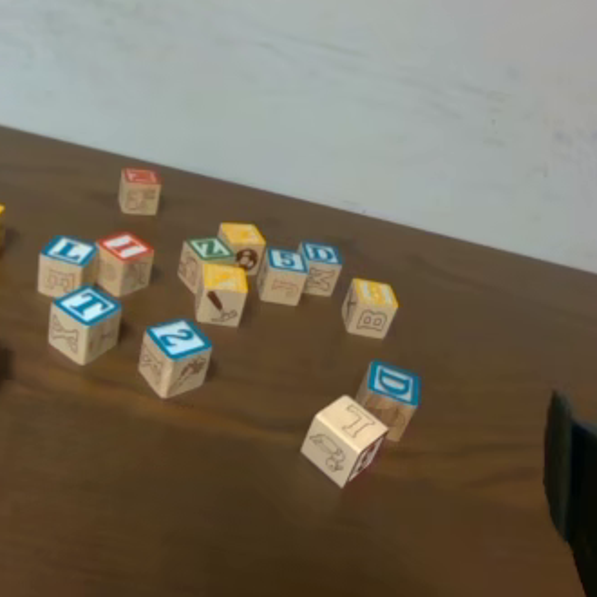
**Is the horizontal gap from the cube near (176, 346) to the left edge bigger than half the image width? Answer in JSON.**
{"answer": "no"}

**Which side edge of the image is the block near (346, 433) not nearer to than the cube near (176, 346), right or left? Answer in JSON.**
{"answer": "left"}

